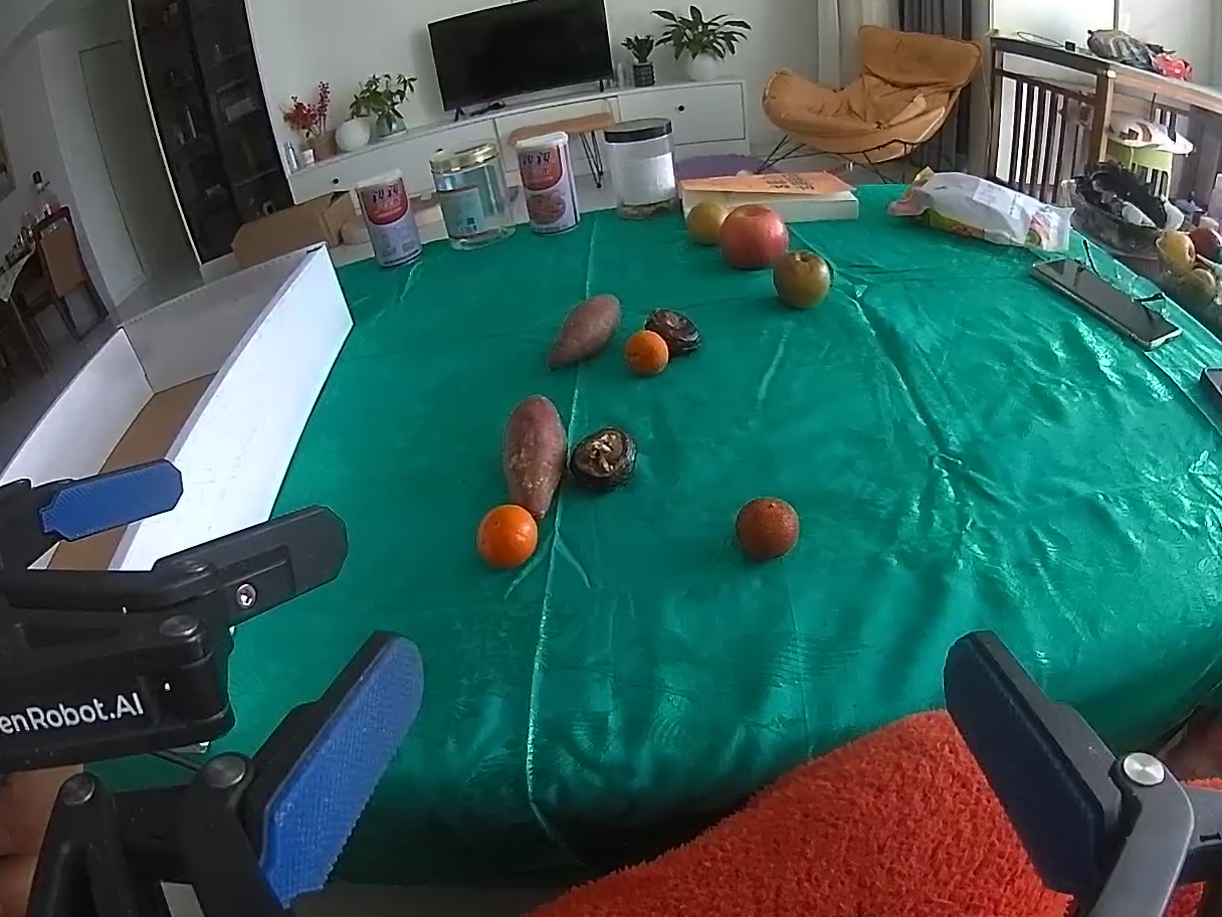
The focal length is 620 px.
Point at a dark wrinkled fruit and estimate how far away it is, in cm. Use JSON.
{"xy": [606, 457], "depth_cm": 35.3}
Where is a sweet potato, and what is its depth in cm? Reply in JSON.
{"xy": [533, 439], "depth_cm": 35.2}
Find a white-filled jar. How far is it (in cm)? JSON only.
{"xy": [639, 162], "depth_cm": 68.0}
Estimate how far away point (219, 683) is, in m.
0.07
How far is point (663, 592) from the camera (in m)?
0.30
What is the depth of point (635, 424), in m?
0.41
